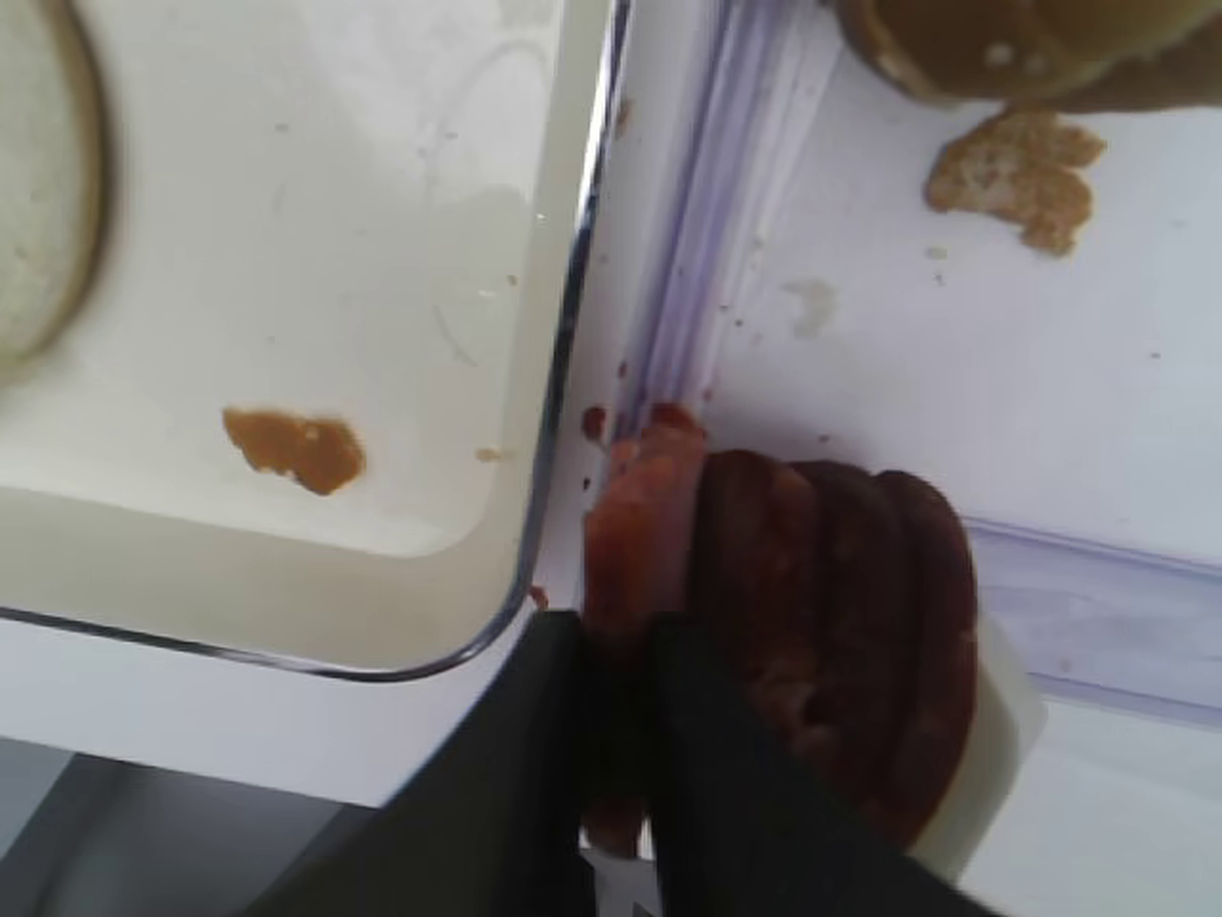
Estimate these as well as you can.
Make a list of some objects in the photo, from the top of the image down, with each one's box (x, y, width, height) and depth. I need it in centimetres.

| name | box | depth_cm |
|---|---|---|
| white round food slice | [0, 0, 103, 363] | 13.9 |
| clear plastic tray | [628, 0, 594, 724] | 15.8 |
| white enamel tray | [0, 0, 615, 678] | 15.4 |
| brown bread bun | [836, 0, 386, 111] | 7.5 |
| brown food crumb | [926, 109, 180, 147] | 14.7 |
| brown food crumb | [580, 405, 27, 40] | 17.0 |
| brown food crumb | [223, 407, 142, 88] | 17.3 |
| brown sausage | [867, 472, 111, 372] | 12.6 |

